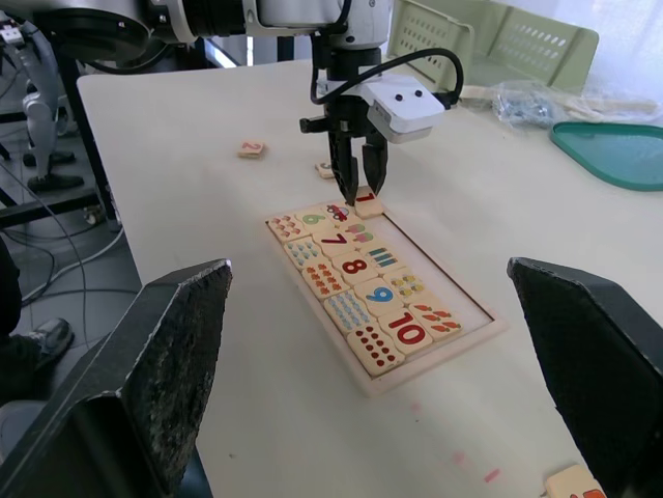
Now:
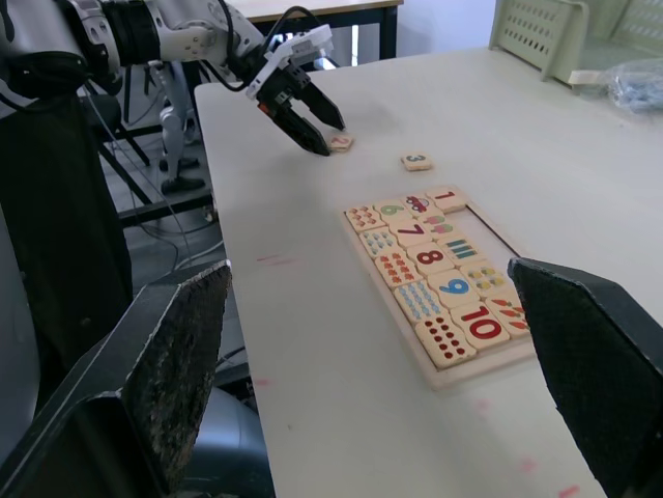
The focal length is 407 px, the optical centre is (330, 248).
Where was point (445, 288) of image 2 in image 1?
[372, 297]
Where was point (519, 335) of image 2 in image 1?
[440, 338]
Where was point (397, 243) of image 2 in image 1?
[322, 253]
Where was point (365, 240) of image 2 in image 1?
[290, 251]
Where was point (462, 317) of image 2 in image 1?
[389, 325]
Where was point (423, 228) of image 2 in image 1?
[345, 237]
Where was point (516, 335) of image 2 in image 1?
[437, 338]
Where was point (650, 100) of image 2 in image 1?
[524, 116]
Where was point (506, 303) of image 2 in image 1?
[426, 308]
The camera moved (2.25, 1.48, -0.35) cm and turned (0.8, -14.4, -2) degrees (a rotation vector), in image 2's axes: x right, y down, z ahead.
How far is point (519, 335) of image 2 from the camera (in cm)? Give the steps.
In image 1: (440, 338)
Lens distortion: small
With the camera's turn undone = (440, 338) rotated by (-0.8, 14.4, 2) degrees = (557, 360)
Parallax in x = 557 - 519 = 38 px
Pixels from centre = 557 - 330 = 227 px
Depth = (focal length × move right - pixels from centre × move ahead) / parallax = (407 × 2.25 - 227 × (-0.35)) / 38 = (915.75 - (-79.45)) / 38 = 995.2 / 38 = 26.2 cm
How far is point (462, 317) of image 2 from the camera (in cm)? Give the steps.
In image 1: (389, 325)
Lens distortion: small
With the camera's turn undone = (389, 325) rotated by (-0.8, 14.4, 2) degrees = (497, 341)
Parallax in x = 497 - 462 = 35 px
Pixels from centre = 497 - 330 = 167 px
Depth = (focal length × move right - pixels from centre × move ahead) / parallax = (407 × 2.25 - 167 × (-0.35)) / 35 = (915.75 - (-58.45)) / 35 = 974.2 / 35 = 27.8 cm
